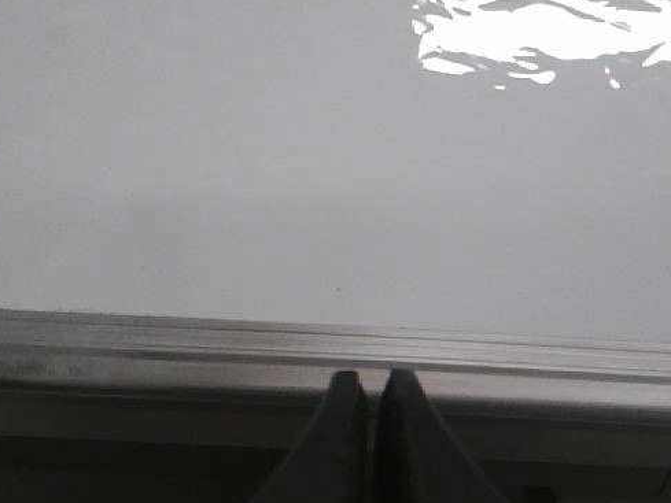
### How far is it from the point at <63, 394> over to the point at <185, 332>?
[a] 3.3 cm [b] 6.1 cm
a

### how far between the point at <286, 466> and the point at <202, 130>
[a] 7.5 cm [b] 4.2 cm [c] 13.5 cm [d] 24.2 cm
c

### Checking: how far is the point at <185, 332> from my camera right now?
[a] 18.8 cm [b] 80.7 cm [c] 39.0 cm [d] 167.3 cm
a

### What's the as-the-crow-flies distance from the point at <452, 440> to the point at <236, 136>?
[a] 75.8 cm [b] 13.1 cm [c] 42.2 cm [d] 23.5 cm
b

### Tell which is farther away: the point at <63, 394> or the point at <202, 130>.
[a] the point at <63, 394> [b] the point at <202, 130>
b

